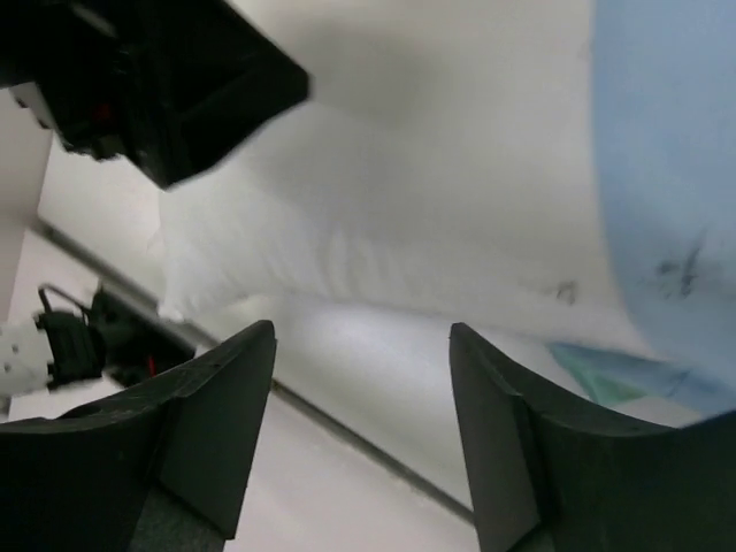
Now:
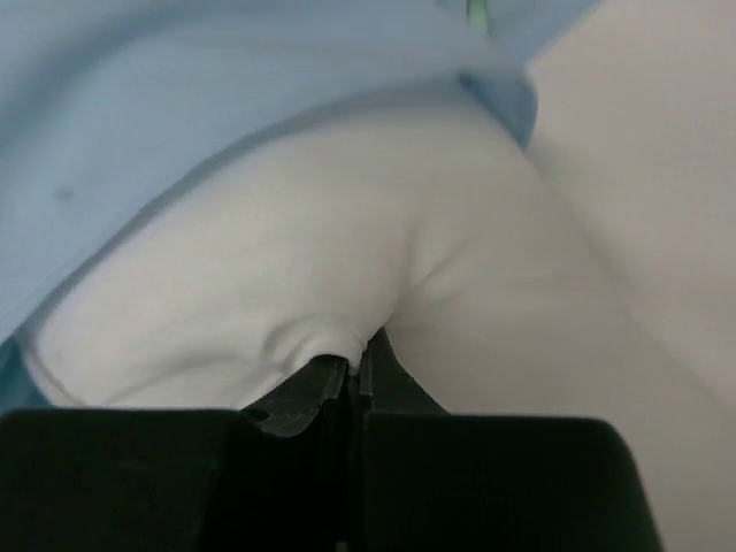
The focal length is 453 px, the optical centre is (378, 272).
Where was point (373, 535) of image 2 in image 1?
on the gripper
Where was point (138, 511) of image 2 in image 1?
on the gripper
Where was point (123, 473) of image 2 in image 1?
on the gripper
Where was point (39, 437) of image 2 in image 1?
on the gripper
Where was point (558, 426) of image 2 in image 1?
on the gripper
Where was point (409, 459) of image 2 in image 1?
on the gripper
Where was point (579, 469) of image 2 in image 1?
on the gripper
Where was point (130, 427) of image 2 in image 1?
on the gripper
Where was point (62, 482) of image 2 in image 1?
on the gripper
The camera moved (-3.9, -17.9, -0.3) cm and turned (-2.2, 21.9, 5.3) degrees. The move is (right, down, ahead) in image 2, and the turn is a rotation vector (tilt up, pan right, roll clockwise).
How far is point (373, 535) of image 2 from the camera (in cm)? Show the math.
Same point in image 1: it moves with the camera, so can't triangulate
Estimated depth: about 2.9 cm
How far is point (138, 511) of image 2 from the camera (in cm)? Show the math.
Same point in image 1: it moves with the camera, so can't triangulate
Estimated depth: about 2.9 cm
